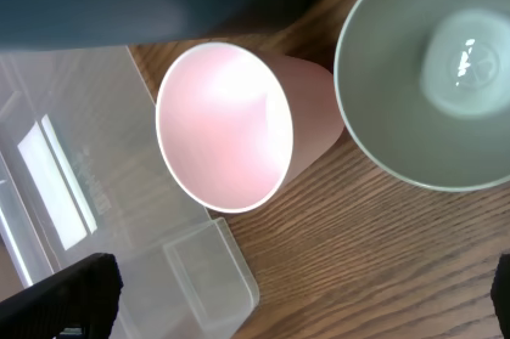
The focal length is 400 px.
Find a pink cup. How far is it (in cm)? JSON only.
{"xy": [248, 118], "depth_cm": 22.4}
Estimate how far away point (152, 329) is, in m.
0.358
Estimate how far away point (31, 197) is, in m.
0.421
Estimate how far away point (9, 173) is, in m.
0.181
